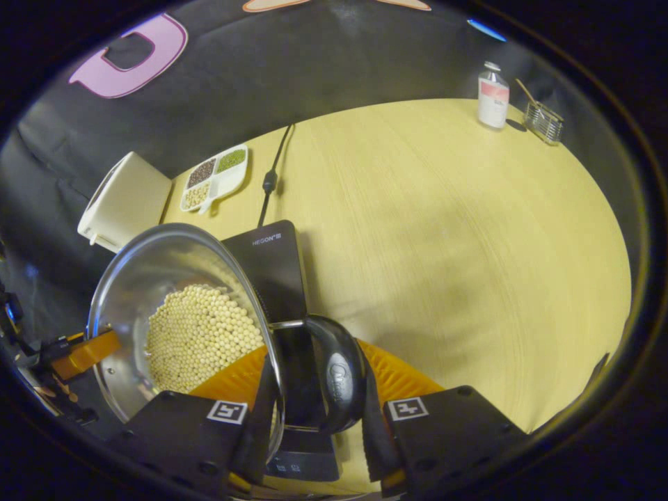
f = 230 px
From where the picture was taken, pixel (451,250) is about 19.5 cm away.
Comparing pixel (185,213) and pixel (387,241), the more distant object is pixel (185,213).
The camera is separated from pixel (413,280) by 19.3 cm.
Pixel (202,117) has a depth from the camera of 28.7 cm.
Pixel (152,336) lies at a distance from pixel (451,250) of about 36.1 cm.
Pixel (279,233) is at a depth of 20.2 cm.
Relative to the camera, pixel (152,336) sits at a depth of 18.8 cm.
